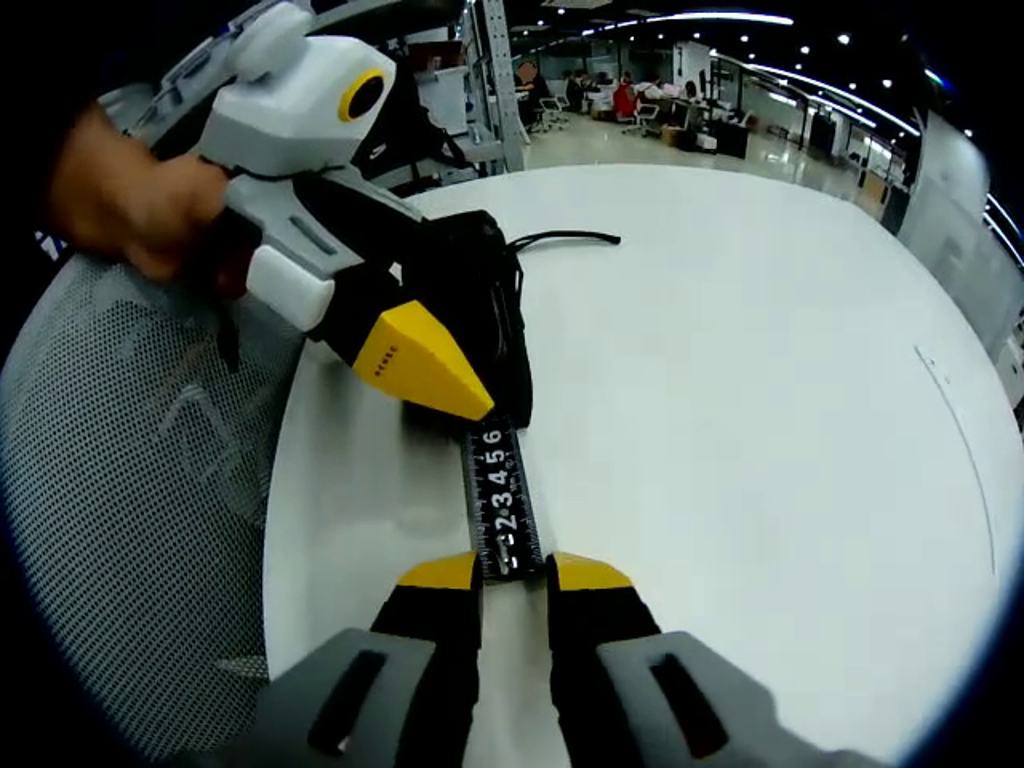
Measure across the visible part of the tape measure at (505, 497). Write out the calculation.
Actual size: about 2.4 cm
Opposite edges: (467, 506), (528, 493)
Size in pixels = sqrt((528 - 467)^2 + (506 - 493)^2) = 62 px
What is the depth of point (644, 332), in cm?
19.3
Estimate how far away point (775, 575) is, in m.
0.101
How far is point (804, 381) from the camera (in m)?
0.157
